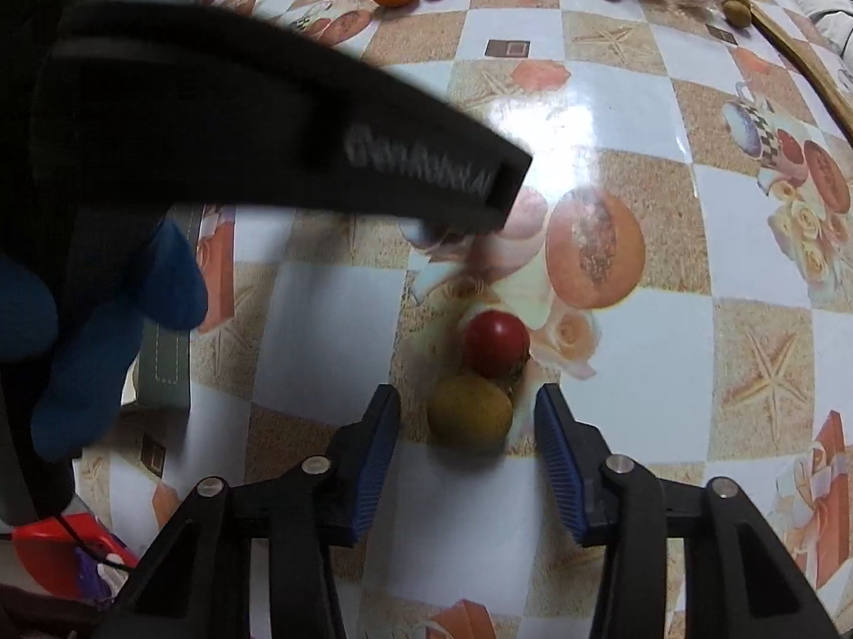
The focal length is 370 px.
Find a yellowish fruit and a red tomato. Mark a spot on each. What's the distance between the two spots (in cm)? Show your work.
Yellowish fruit: at (470, 413), depth ≈ 10.9 cm
Red tomato: at (497, 337), depth ≈ 11.5 cm
Difference in the image plane ≈ 2.4 cm
Depth difference = 11.5 - 10.9 = 0.6 cm
Straight-line distance = sqrt(difference in the image plane^2 + depth difference^2) = sqrt(2.4^2 + 0.6^2) = 2.5 cm
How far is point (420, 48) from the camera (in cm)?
18.9
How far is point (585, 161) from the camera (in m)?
0.15
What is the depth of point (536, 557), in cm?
10.9
